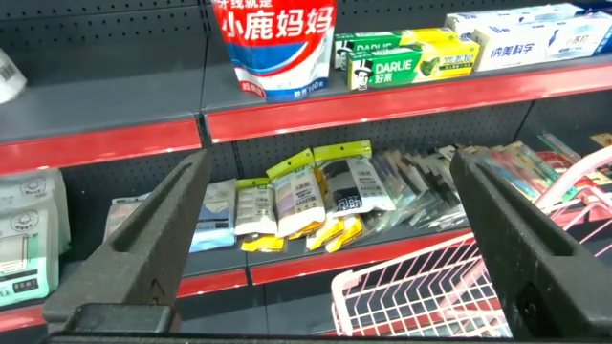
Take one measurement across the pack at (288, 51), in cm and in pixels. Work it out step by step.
Actual span ≈ 13.1 cm
Endpoints: (228, 51), (331, 51)
Span in the image = 331 - 228 = 103 px
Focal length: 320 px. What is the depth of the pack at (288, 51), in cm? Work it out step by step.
Depth = focal length × actual span / span in the image = 320 × 13.1 / 103 = 40.7 cm
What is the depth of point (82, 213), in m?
0.840
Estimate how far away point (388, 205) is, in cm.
74.4
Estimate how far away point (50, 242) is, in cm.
71.0
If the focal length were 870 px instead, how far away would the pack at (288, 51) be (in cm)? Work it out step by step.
Depth = focal length × actual span / span in the image = 870 × 13.1 / 103 = 110.7 cm
